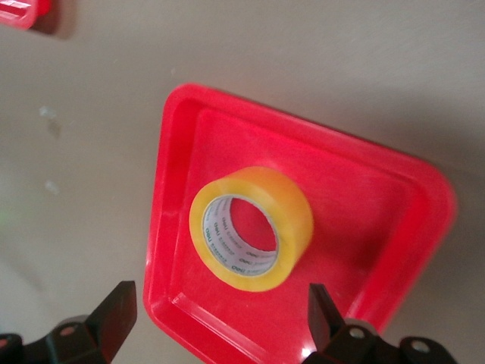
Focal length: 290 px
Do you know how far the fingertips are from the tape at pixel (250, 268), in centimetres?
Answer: approx 12.6 cm
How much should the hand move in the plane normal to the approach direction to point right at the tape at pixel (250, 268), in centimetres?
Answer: To line the gripper up with the tape at pixel (250, 268) in its own frame, it should move 1.8 cm to the right and 3.8 cm down.
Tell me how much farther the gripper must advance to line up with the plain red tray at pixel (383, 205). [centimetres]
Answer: 8.6 cm forward.
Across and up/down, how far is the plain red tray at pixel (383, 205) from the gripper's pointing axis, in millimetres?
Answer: Shift 129 mm to the right and 31 mm up.
